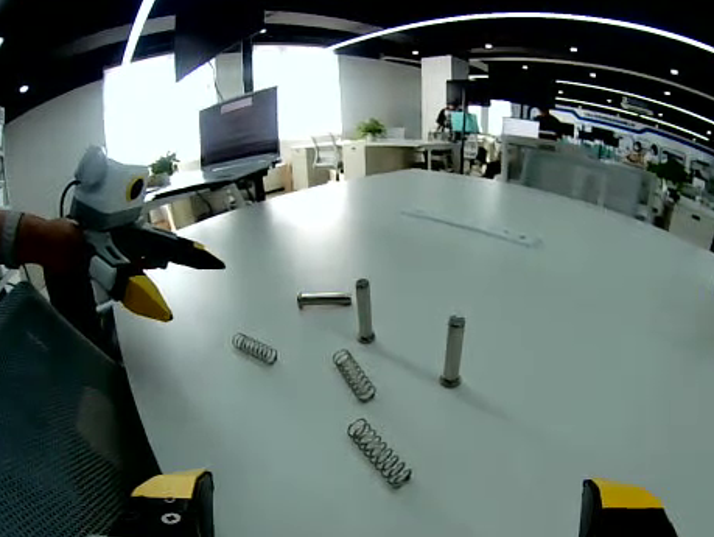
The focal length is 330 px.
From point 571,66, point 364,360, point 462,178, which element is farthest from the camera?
point 571,66

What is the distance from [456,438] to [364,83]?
5.007 metres

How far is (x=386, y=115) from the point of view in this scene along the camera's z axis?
4.646 m

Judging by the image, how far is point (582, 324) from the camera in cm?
29.0

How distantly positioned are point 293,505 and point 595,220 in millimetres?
866

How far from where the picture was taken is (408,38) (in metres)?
3.978

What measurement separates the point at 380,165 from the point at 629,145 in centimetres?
430.3

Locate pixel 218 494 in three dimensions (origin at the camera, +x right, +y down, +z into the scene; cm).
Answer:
(-9.1, 13.5, 15.7)

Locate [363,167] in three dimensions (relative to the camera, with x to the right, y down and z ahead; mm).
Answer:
(52, -1102, 3470)

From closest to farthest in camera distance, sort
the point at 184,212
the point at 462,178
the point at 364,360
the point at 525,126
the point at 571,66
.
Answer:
the point at 364,360 < the point at 462,178 < the point at 525,126 < the point at 184,212 < the point at 571,66

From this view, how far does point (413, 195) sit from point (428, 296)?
0.535 m

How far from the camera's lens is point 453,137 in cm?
365.9

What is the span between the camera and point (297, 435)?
20.2 centimetres

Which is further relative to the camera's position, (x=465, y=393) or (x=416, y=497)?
(x=465, y=393)

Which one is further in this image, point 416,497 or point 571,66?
point 571,66

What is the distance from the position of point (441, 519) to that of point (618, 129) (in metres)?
6.438

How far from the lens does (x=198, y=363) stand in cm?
28.0

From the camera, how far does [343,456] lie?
184mm

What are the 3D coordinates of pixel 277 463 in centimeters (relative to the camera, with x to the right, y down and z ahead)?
(-5.4, 12.2, 18.1)

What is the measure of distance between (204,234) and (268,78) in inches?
148.69

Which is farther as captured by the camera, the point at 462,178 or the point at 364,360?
the point at 462,178

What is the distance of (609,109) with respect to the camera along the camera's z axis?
4.050 m

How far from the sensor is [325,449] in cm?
19.1
